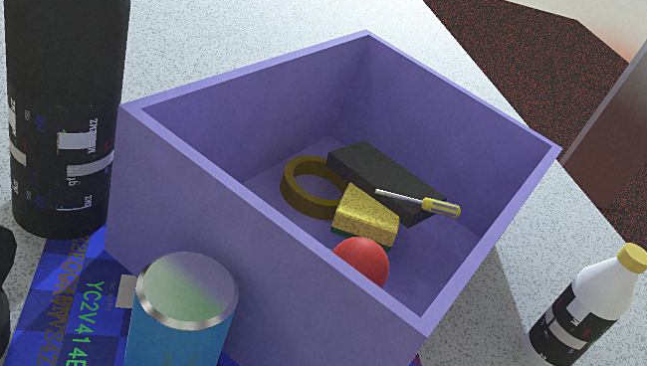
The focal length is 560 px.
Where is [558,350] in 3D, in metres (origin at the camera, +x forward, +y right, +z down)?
(0.588, 0.255, 0.182)

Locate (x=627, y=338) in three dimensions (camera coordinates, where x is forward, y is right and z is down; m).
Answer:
(0.698, 0.393, 0.201)

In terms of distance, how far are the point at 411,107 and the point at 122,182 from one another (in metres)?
0.40

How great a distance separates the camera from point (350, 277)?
0.39 m

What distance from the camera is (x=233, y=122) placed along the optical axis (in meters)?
0.59

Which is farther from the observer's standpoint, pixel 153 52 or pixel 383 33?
pixel 383 33

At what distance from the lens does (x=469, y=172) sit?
2.411 feet

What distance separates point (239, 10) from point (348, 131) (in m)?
0.42

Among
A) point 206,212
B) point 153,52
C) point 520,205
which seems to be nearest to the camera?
point 206,212

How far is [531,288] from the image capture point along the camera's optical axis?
715 mm

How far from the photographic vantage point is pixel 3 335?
434mm

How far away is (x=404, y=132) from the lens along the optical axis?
768 mm

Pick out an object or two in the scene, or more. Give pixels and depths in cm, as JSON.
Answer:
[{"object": "sponge", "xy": [364, 218], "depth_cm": 60.2}, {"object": "bottle", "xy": [585, 310], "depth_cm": 55.4}, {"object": "screwdriver", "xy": [428, 204], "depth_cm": 61.1}]

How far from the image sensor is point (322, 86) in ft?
2.36

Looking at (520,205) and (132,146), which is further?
(520,205)

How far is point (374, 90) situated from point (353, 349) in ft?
1.45

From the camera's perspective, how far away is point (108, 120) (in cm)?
49.6

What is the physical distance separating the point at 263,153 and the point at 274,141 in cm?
2.1
